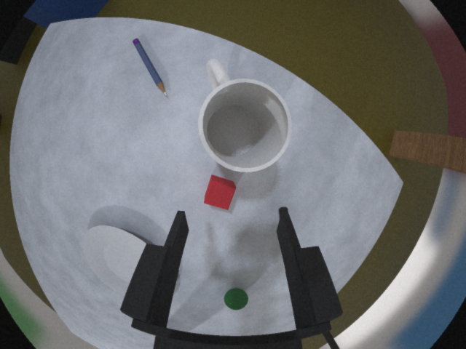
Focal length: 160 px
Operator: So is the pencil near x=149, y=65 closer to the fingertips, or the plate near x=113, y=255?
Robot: the pencil
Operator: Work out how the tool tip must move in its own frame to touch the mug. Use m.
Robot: 0.012 meters to the right; 0.066 meters up; 0.096 meters forward
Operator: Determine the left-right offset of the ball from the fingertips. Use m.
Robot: 0.006 meters to the right
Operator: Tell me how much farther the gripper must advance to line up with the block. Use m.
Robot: approximately 0.047 meters
